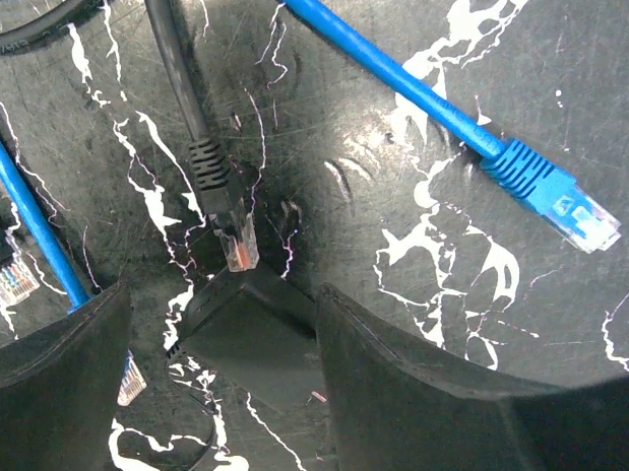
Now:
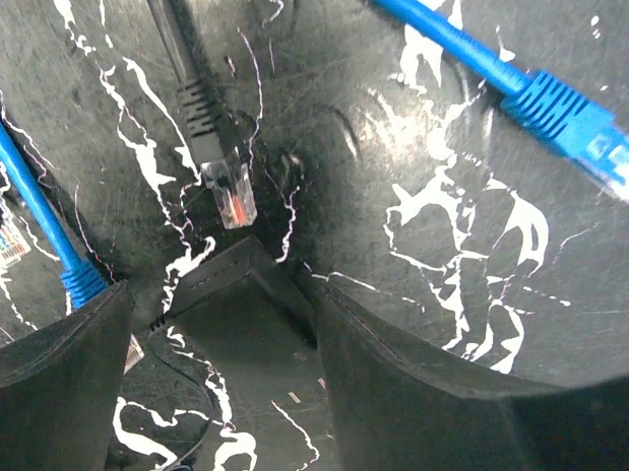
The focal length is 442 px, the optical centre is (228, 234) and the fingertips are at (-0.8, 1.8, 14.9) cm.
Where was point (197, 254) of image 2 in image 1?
[199, 290]
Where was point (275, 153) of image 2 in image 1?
[276, 200]
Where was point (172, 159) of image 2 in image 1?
[178, 203]
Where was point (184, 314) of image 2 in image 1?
[186, 339]
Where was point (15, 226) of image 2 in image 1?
[24, 264]
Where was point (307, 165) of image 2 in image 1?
[305, 211]
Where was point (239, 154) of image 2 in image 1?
[244, 203]
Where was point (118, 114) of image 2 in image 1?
[129, 161]
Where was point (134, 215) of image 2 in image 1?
[140, 254]
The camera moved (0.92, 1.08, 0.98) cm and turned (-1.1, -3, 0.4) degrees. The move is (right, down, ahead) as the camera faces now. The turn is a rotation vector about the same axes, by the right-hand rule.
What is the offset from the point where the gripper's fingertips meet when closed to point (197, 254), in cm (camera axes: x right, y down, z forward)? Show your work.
Same point in image 1: (199, 290)
Lens distortion: small
Without the rotation = (199, 290) rotated by (1.1, 3, -0.4) degrees = (223, 281)
Shift in y = 281 − 254 = 27 px
Pixels from centre = 281 − 234 = 47 px
Depth = (focal length × move down − pixels from centre × move ahead) / shift = (442 × 1.08 − 47 × 0.98) / 27 = (477.36 − 46.06) / 27 = 431.3 / 27 = 16.0 cm
Right of the camera = (x − centre x) × depth / focal length = (197 − 228) × 16.0 / 442 = -1.1 cm
Down from the camera = (y − centre y) × depth / focal length = (254 − 234) × 16.0 / 442 = 0.7 cm
Offset = (right, down, depth) − fingertips = (-1.1, 0.7, 16.0) − (-0.8, 1.8, 14.9) = (-0.3, -1.1, 1.1) cm
If I closed now, would that point be between the fingertips? no
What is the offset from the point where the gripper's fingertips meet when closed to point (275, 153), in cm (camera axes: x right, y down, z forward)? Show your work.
Same point in image 1: (276, 200)
Lens distortion: small
Without the rotation = (276, 200) rotated by (1.1, 3, -0.4) degrees = (299, 191)
Shift in y = 191 − 153 = 38 px
Pixels from centre = 191 − 234 = -43 px
Depth = (focal length × move down − pixels from centre × move ahead) / shift = (442 × 1.08 − (-43) × 0.98) / 38 = (477.36 − (-42.14)) / 38 = 519.5 / 38 = 13.7 cm
Right of the camera = (x − centre x) × depth / focal length = (275 − 228) × 13.7 / 442 = 1.5 cm
Down from the camera = (y − centre y) × depth / focal length = (153 − 234) × 13.7 / 442 = -2.5 cm
Offset = (right, down, depth) − fingertips = (1.5, -2.5, 13.7) − (-0.8, 1.8, 14.9) = (2.3, -4.3, -1.2) cm
If I closed now, would that point be between the fingertips? no
